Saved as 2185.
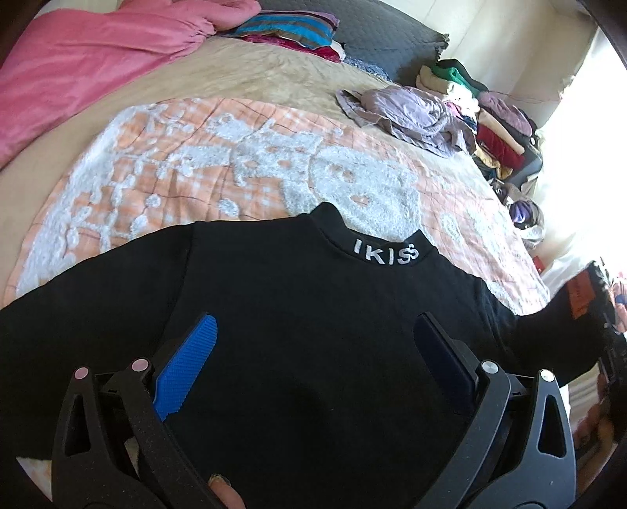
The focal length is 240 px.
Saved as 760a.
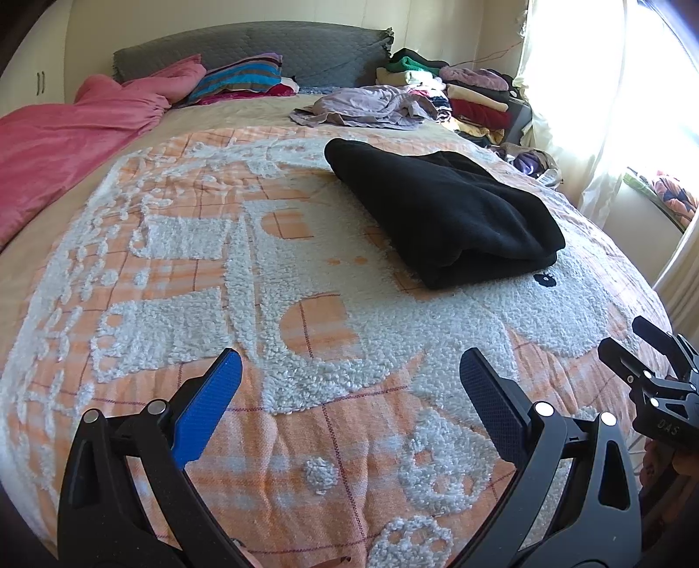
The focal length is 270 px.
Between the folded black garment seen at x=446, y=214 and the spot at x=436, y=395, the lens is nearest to the spot at x=436, y=395.
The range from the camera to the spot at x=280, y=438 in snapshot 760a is 4.4 inches.
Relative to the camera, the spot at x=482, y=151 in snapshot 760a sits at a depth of 26.9 inches.
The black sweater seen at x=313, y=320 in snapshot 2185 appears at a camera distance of 7.0 inches.
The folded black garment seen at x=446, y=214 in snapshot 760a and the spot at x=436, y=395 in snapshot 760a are 4.8 inches apart.
